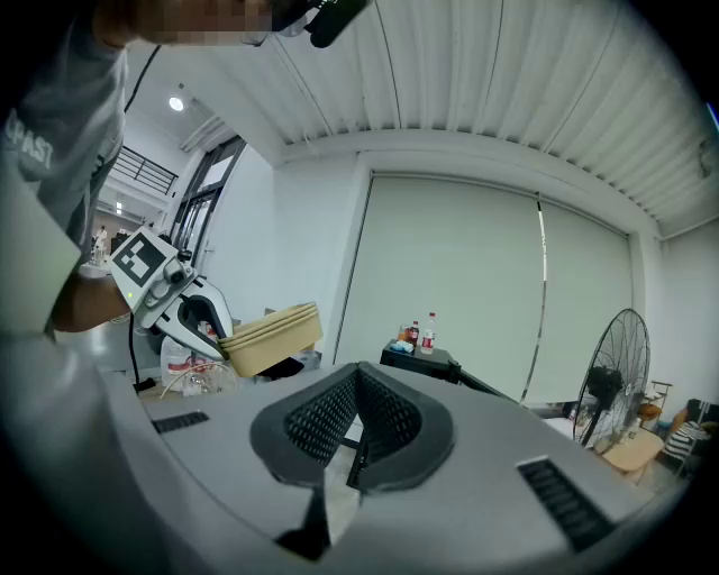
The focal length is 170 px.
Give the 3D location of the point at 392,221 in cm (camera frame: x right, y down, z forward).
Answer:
(27.6, -52.4, 142.1)

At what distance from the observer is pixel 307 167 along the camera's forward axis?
1554mm

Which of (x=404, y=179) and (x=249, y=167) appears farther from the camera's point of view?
(x=249, y=167)

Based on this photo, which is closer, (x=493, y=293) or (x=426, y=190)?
(x=493, y=293)

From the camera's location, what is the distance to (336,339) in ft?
4.44

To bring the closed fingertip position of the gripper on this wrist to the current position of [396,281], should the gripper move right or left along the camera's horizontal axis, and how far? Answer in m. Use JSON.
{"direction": "right", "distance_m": 0.287}

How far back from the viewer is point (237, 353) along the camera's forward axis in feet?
0.59

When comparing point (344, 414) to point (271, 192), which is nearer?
point (344, 414)

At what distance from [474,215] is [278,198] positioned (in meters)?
1.90

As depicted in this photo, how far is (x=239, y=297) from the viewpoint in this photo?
5.002ft

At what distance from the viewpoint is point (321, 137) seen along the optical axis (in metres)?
1.46

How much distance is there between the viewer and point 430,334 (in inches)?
31.81

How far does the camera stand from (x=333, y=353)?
1325mm

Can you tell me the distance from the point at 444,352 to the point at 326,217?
1.34 metres

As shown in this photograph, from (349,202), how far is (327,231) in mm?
308

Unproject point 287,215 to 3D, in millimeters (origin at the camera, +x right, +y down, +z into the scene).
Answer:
(-708, -646, 1509)

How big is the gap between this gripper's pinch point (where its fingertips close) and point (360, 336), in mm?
1297

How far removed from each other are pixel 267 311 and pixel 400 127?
2.07 metres

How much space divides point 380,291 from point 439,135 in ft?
4.84

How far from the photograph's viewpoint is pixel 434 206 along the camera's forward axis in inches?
53.28

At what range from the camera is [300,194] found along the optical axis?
1.51 metres

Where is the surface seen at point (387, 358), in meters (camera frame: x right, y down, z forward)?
(0.123, 0.360, 0.756)

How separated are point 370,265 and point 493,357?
1.24 meters

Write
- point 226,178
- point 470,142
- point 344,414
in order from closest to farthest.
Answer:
point 344,414 < point 470,142 < point 226,178

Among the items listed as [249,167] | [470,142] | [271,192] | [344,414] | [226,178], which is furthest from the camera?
[226,178]

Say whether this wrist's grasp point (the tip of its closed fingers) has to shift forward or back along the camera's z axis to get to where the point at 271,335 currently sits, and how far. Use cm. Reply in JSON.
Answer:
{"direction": "forward", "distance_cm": 10.5}

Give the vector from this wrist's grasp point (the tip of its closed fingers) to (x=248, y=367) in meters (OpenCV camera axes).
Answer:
(-0.138, 0.058, 0.078)
